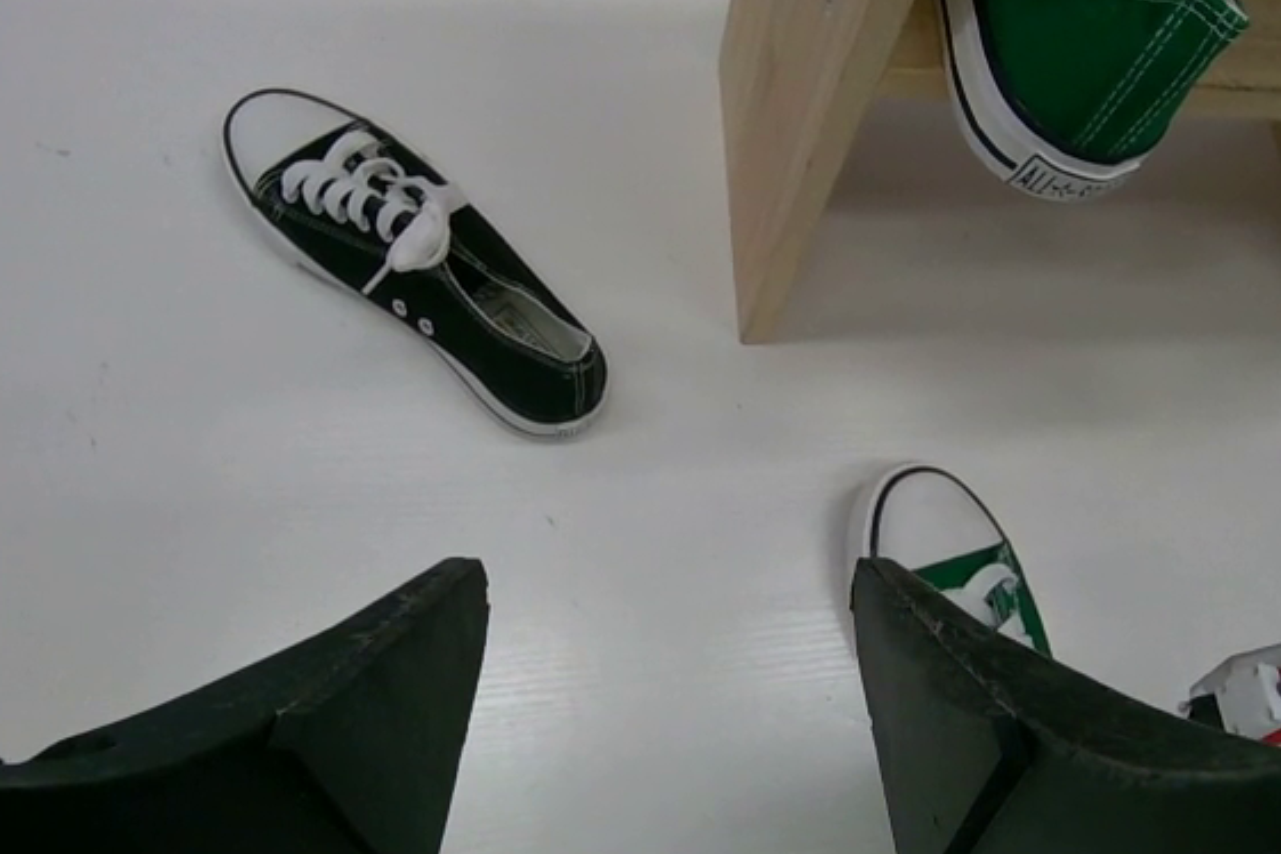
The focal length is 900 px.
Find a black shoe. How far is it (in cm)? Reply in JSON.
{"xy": [359, 211], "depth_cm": 42.0}
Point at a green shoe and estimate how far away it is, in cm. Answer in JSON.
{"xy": [1085, 19], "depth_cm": 26.1}
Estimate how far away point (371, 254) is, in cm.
43.6
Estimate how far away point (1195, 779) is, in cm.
4.8
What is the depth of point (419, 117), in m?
0.522
